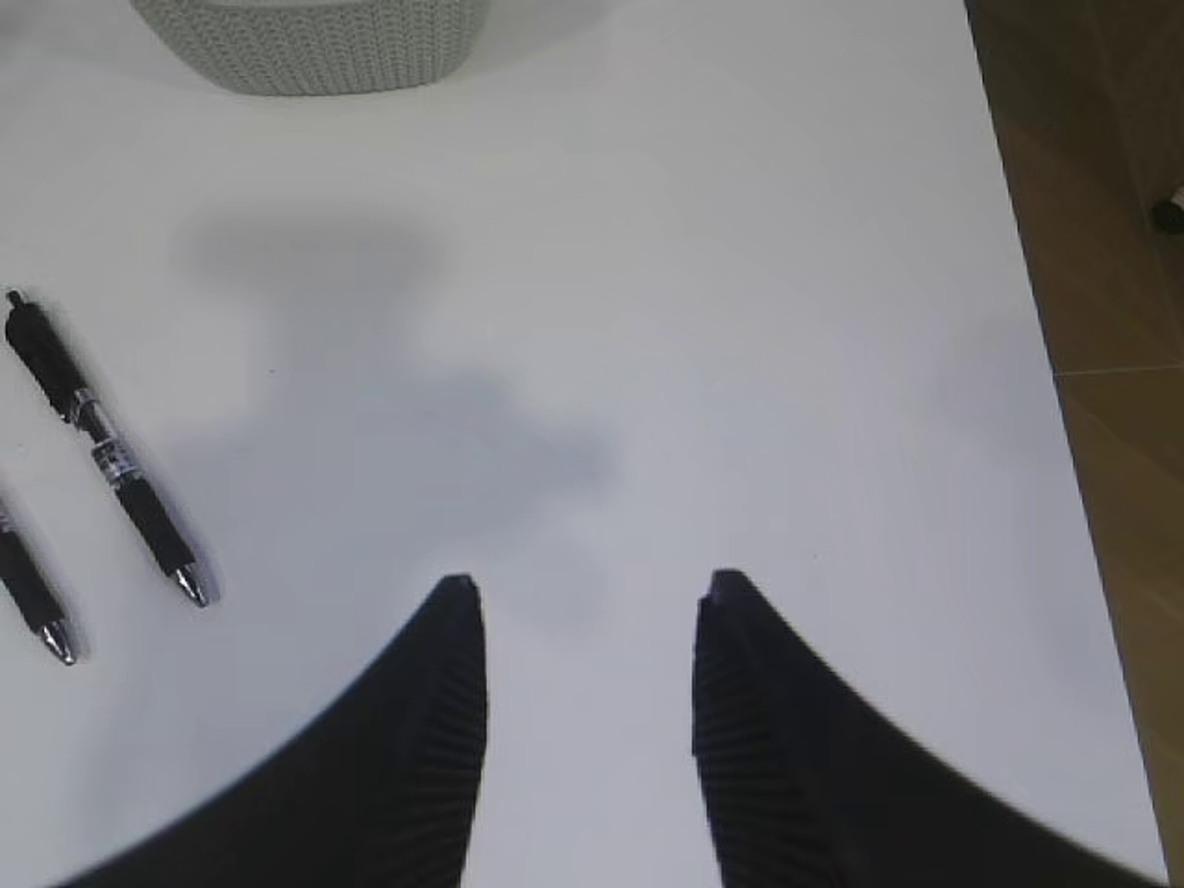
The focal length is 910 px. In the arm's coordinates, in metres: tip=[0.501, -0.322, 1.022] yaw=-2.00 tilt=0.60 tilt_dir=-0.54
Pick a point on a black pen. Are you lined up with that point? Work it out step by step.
Black pen: pixel (30, 333)
Going straight down, the gripper lands at: (529, 575)
Error right in the image ≈ -0.192 m
Error up in the image ≈ 0.093 m
Image right, in the arm's axes = (cos(yaw), sin(yaw)) = (cos(-2.00), sin(-2.00)) = (-0.416, -0.909)
Image up, in the arm's axes = (-sin(yaw), cos(yaw)) = (0.909, -0.416)
Move = error right · image right + error up · image up = -0.192 · (-0.416, -0.909) + 0.093 · (0.909, -0.416) = (0.164, 0.136) m
Target = tip + move = (0.501, -0.322) + (0.164, 0.136) = (0.665, -0.186) m
Distance to move = √(0.164² + 0.136²) = 0.213 m
Lined up (within 0.02 m)? 0.213 ≥ 0.02, so no
